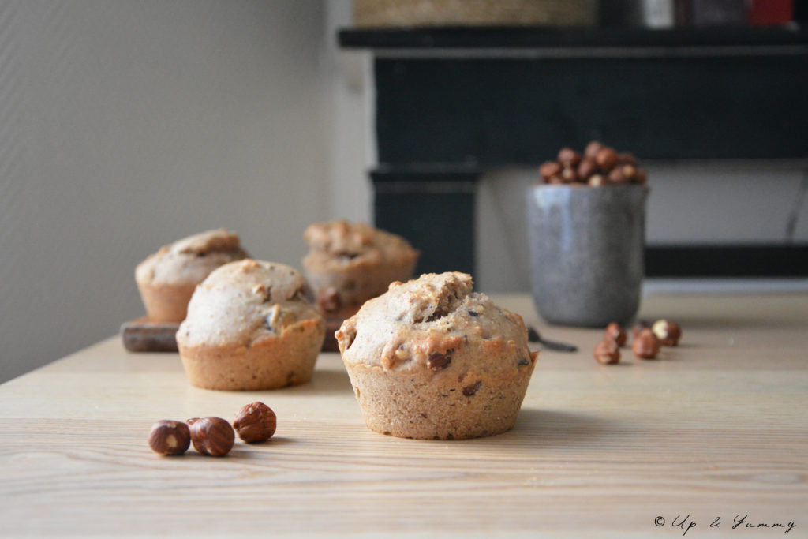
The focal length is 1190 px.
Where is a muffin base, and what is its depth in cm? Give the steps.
Location: (439, 402)
Endpoints: (357, 399), (520, 402)
Size in pixels = sqrt((520 - 357)**2 + (402 - 399)**2) = 163 px
Real size ~ 6.0 cm
Depth = focal length * real size / size in pixels = 1190 * 6.0 / 163 = 43.8 cm
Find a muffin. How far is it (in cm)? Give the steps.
Location: (436, 360)
Endpoints: (338, 340), (529, 379)
Size in pixels = sqrt((529 - 338)**2 + (379 - 340)**2) = 195 px
Real size ~ 7.2 cm
Depth = focal length * real size / size in pixels = 1190 * 7.2 / 195 = 43.9 cm
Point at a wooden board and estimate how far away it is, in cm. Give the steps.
Location: (148, 335)
Endpoints: (121, 334), (175, 337)
Size in pixels = sqrt((175 - 121)**2 + (337 - 334)**2) = 54 px
Real size ~ 2.8 cm
Depth = focal length * real size / size in pixels = 1190 * 2.8 / 54 = 61.7 cm
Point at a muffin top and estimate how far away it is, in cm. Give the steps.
Location: (435, 329)
Endpoints: (341, 327), (527, 332)
Size in pixels = sqrt((527 - 341)**2 + (332 - 327)**2) = 186 px
Real size ~ 7.0 cm
Depth = focal length * real size / size in pixels = 1190 * 7.0 / 186 = 44.8 cm
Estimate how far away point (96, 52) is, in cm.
77.3
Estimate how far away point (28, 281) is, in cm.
67.0
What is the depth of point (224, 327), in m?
0.516
